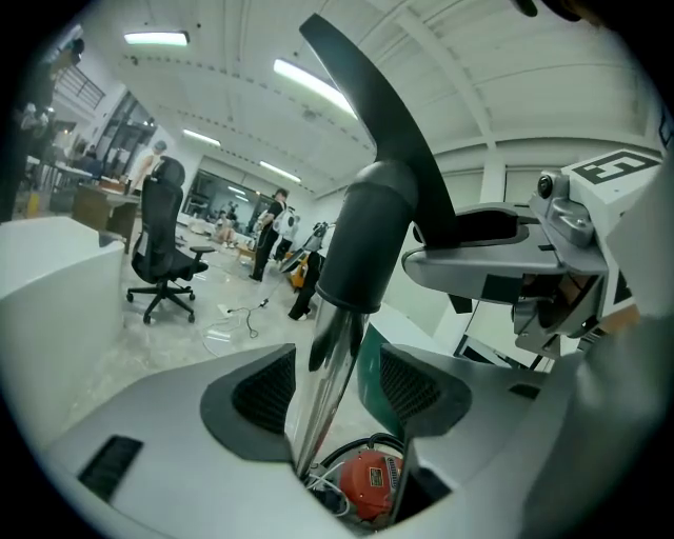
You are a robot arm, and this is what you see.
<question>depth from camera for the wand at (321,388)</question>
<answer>9.8 cm.</answer>
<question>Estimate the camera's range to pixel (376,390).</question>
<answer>87.3 cm.</answer>
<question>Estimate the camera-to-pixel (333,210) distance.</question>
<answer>407.4 cm.</answer>
